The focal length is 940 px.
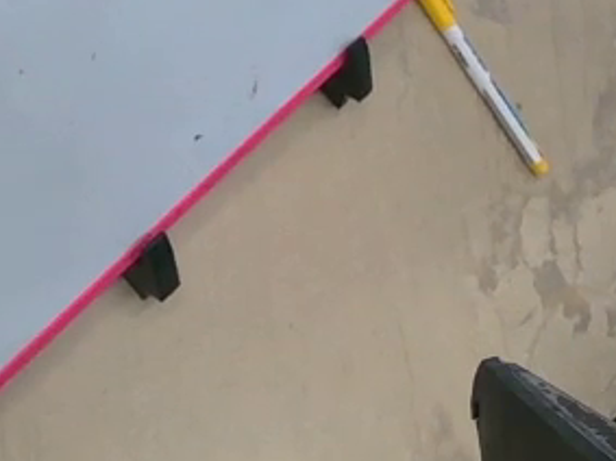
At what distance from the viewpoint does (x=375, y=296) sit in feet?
1.572

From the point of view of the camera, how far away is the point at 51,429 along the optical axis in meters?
0.379

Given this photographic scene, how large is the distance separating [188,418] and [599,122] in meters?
0.335

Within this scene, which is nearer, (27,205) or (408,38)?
(27,205)

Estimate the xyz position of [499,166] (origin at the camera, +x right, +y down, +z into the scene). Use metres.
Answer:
(0.108, -0.037, 0.545)

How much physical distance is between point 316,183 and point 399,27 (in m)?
0.114

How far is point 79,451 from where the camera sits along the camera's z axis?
0.384 m

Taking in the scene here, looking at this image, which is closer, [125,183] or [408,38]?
[125,183]

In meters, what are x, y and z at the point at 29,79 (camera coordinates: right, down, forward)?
(-0.100, -0.054, 0.328)

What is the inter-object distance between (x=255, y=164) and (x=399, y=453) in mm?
159

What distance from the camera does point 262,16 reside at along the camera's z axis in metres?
0.413

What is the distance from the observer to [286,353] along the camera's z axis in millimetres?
445

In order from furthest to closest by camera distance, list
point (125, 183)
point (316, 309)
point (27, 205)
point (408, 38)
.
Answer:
point (408, 38) → point (316, 309) → point (125, 183) → point (27, 205)

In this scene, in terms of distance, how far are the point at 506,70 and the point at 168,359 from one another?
28.0 centimetres

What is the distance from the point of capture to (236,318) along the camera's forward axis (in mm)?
435

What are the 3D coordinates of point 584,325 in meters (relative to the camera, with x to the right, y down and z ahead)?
(0.158, 0.054, 0.551)

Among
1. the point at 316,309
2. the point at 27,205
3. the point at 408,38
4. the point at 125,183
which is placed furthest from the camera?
the point at 408,38

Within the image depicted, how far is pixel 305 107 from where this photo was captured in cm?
48.3

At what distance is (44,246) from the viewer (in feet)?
1.150

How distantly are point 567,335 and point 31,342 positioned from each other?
314 millimetres

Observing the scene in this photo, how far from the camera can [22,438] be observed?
0.373m

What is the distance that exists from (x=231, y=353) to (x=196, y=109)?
11.4 cm
